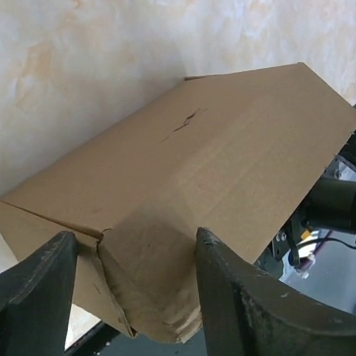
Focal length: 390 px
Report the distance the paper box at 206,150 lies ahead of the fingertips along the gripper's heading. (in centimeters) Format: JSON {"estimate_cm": 4.4}
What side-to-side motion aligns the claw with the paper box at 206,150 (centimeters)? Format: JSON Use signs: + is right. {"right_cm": 3.2}
